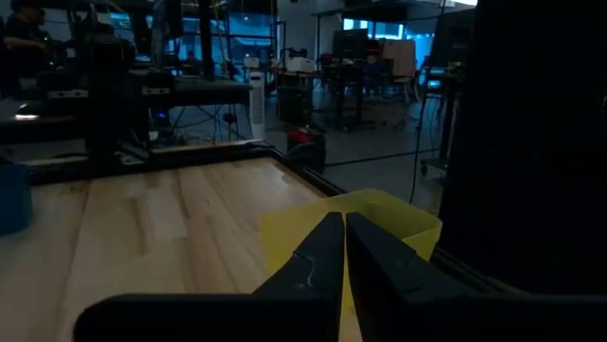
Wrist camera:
Farther one, the point at (34,115) or the point at (325,120)? -> point at (325,120)
I'd like to know which is nearer the camera: the point at (220,265) or the point at (164,178). -> point at (220,265)
Does the point at (340,84) fall at a range of less than 30ft from the camera? Reply YES or NO. -> YES
which of the point at (319,155) and the point at (377,53) does the camera see from farther away -> point at (377,53)
Determine the distance from the point at (340,84) to the point at (325,120). Report lengths in feet. -> 2.0
